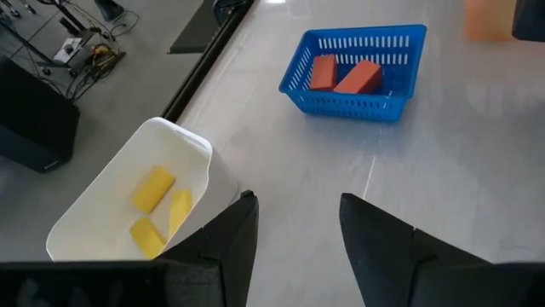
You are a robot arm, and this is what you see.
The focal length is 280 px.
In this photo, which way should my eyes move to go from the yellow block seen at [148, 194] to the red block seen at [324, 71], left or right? right
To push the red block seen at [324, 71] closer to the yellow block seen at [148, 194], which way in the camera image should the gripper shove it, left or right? left
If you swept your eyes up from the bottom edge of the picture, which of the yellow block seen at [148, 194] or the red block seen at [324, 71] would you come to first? the yellow block
